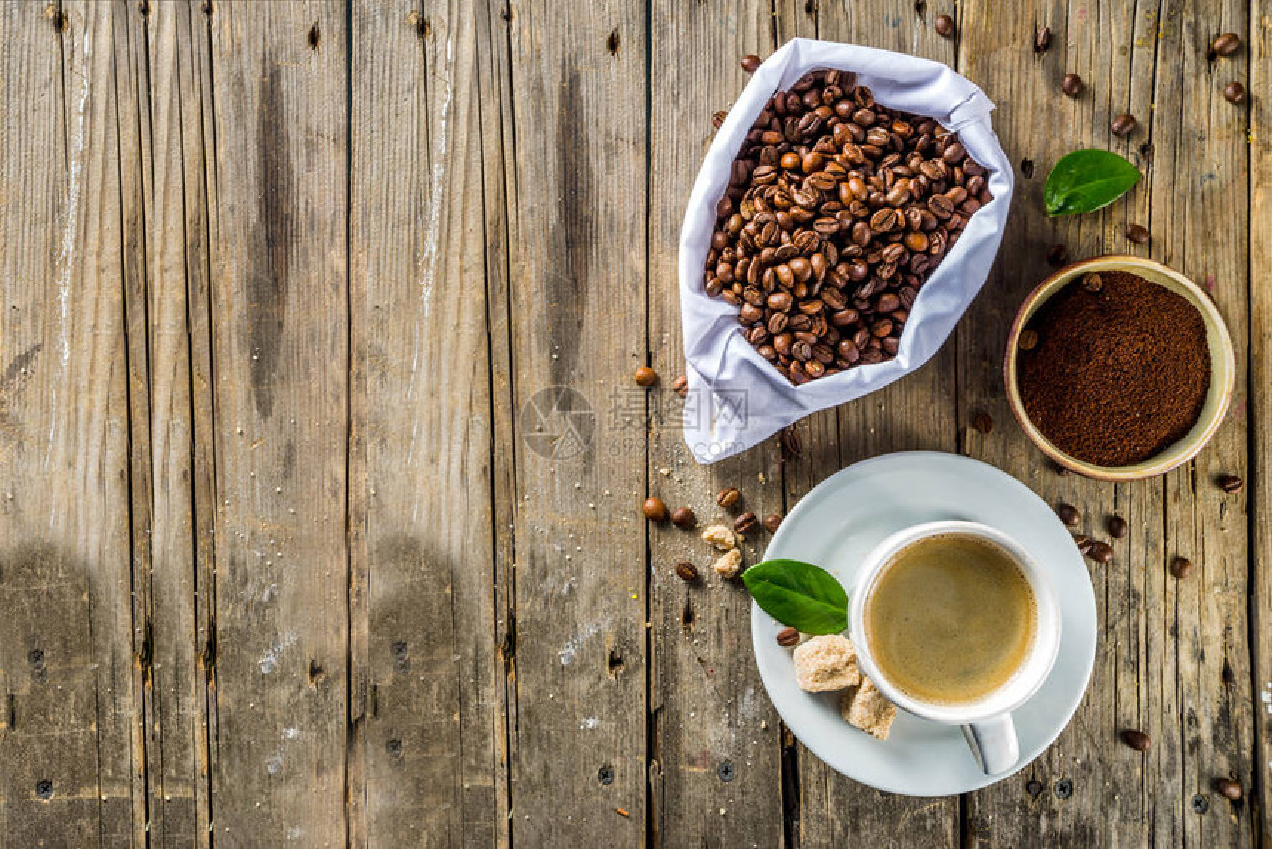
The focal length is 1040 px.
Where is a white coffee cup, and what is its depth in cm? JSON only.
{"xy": [999, 701], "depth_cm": 41.4}
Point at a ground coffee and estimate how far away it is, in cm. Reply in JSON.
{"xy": [1114, 369], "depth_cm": 43.9}
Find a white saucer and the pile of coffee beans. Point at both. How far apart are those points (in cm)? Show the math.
White saucer: pixel (843, 549), depth ≈ 44.0 cm
Pile of coffee beans: pixel (837, 225), depth ≈ 42.7 cm
Difference in the image plane ≈ 13.5 cm
Depth difference = 44.0 - 42.7 = 1.3 cm
Distance = √(difference in the image plane² + depth difference²) = √(13.5² + 1.3²) = 13.6 cm
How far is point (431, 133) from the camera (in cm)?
48.5
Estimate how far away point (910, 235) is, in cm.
42.8
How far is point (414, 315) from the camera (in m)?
0.486
